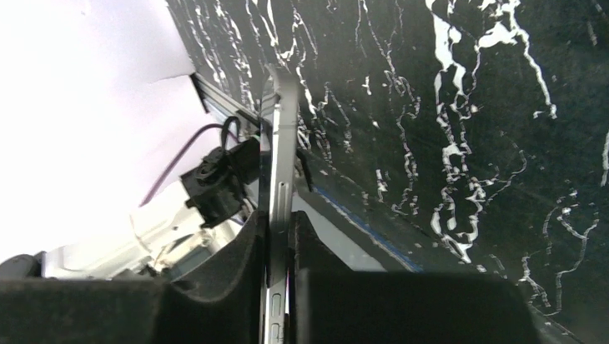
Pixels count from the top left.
**Point 549,190 and point 188,216: which of them is farther from the lens?**
Point 188,216 is deeper.

**I want to know how far point 412,174 is from the camera.**
Estimated at 0.294 m.

**Measure the straight-line distance from point 412,174 to point 549,190.**
Around 0.108 m.

**how far apart point 192,213 and point 347,152**
Looks like 0.237 m.

**Who's closer to the camera, point 283,245 or point 192,213?**
Point 283,245.

**What's the z-distance of point 324,124 from the camera?**
0.373 m from the camera.

**Distance of point 347,152 from the lens?**
Roughly 0.366 m.

